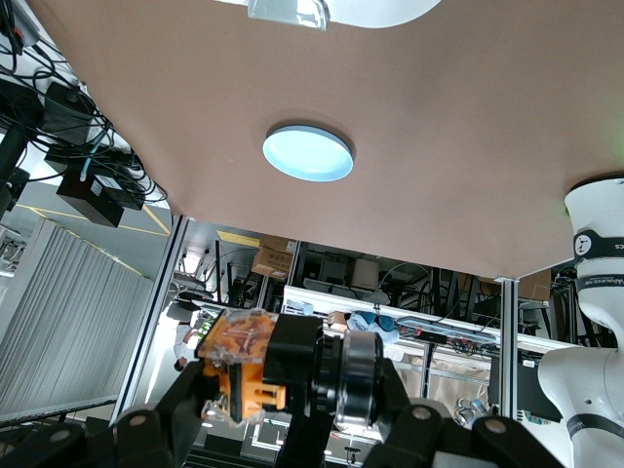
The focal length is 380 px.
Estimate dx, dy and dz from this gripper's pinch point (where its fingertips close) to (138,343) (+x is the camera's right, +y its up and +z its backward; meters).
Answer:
(-0.535, -0.277, -1.004)

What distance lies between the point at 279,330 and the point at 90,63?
68.7 cm

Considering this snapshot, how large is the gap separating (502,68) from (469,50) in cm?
5.7

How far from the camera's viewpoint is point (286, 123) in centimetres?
68.8

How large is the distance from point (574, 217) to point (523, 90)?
31.2 centimetres

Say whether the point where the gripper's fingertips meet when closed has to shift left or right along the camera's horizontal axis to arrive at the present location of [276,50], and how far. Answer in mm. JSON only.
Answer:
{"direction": "left", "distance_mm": 43}

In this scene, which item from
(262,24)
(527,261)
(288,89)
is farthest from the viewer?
(527,261)

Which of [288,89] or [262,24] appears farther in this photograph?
[288,89]

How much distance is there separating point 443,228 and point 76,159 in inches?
37.56

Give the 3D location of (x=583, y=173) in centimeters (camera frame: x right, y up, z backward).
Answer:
(48.1, 11.2, -66.7)

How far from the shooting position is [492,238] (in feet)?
3.285

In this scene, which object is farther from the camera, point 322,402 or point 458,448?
point 322,402

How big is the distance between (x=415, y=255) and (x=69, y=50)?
1043 mm

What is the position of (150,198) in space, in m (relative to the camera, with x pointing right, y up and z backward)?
(-0.518, 0.118, -1.191)

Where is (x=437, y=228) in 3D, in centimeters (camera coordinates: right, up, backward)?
(32.8, 1.8, -100.5)

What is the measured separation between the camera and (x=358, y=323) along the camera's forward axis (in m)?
2.469

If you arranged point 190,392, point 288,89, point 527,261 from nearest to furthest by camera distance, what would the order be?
1. point 190,392
2. point 288,89
3. point 527,261

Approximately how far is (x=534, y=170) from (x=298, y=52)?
0.473 meters

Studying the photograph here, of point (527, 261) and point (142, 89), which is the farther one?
point (527, 261)

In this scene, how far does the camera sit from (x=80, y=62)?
2.069 ft

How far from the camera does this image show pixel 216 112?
0.697 m

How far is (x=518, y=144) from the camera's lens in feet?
2.060

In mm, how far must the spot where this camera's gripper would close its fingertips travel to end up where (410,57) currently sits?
471

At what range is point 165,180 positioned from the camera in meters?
1.033

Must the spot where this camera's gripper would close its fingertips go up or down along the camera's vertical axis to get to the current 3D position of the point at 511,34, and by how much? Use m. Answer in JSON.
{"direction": "up", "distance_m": 0.298}

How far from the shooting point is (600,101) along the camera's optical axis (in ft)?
1.680

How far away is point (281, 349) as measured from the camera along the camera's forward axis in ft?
0.438
